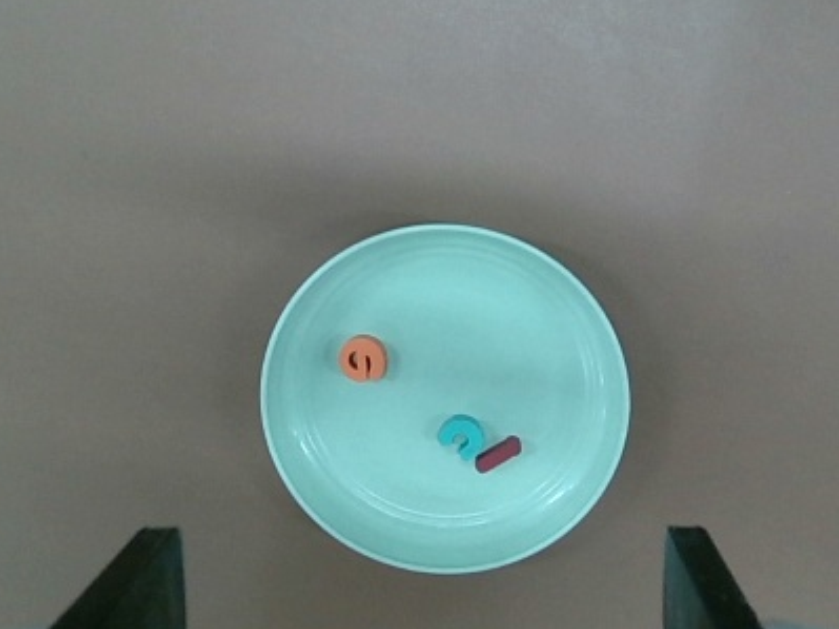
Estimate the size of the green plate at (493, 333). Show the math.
Physical size ≈ 19.6 cm
Edges: (261, 399), (627, 399)
Size in the image = 627 - 261 = 366 px
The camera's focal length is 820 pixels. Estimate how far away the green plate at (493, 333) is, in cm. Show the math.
Distance from the camera = focal length * physical size / size in the image = 820 * 19.6 / 366 = 43.9 cm
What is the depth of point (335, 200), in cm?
44.3
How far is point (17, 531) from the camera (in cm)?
48.1
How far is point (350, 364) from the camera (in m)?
0.446
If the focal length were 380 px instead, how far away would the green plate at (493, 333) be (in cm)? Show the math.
Distance from the camera = focal length * physical size / size in the image = 380 * 19.6 / 366 = 20.3 cm
